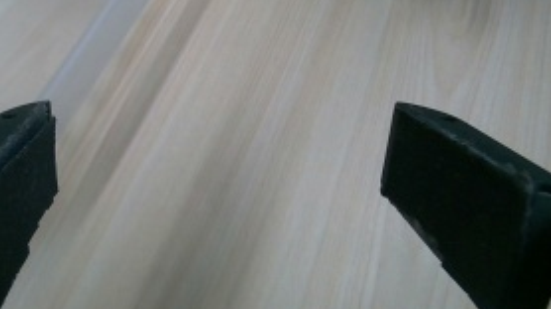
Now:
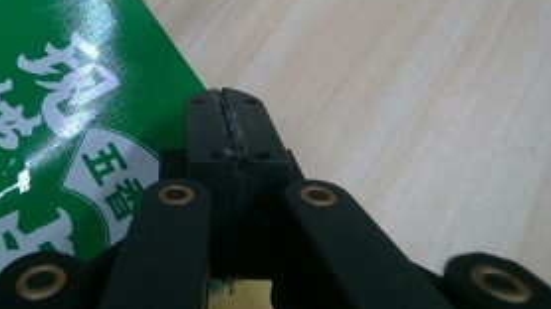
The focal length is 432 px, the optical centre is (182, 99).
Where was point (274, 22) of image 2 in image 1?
[83, 262]
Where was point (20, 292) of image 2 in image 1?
on the gripper
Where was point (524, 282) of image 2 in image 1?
on the gripper
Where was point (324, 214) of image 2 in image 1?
on the gripper
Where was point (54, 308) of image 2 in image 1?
on the gripper
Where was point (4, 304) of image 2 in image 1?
on the gripper
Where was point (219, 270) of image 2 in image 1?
on the gripper
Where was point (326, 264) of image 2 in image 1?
on the gripper
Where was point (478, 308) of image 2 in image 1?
on the gripper
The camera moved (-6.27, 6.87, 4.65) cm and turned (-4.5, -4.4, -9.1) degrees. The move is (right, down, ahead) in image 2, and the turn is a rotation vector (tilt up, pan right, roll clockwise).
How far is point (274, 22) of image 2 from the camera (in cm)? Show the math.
In image 1: (83, 262)
Lens distortion: small
Without the rotation = (83, 262) rotated by (4.5, 4.4, 9.1) degrees = (98, 208)
Shift in y = 208 - 22 = 186 px
Pixels from centre = 208 - 99 = 109 px
Depth = (focal length × move down - pixels from centre × move ahead) / shift = (432 × 6.87 - 109 × 4.65) / 186 = (2967.84 - 506.85) / 186 = 2460.99 / 186 = 13.2 cm
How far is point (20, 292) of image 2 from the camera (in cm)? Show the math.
In image 1: it moves with the camera, so can't triangulate
Depth ≈ 5.4 cm
